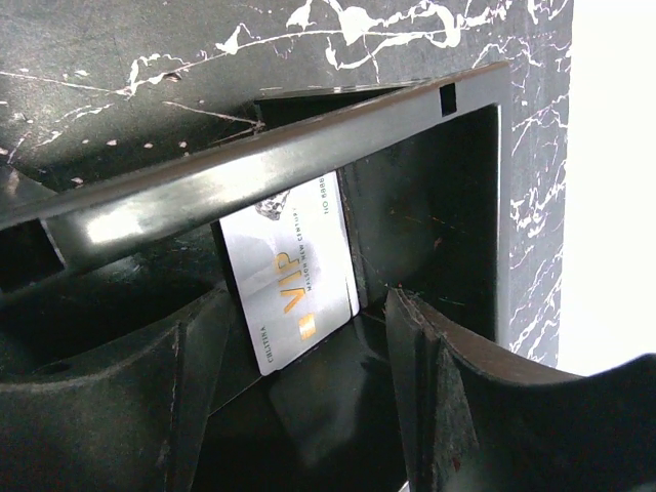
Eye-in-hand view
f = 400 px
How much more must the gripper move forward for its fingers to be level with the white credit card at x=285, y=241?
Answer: 25 mm
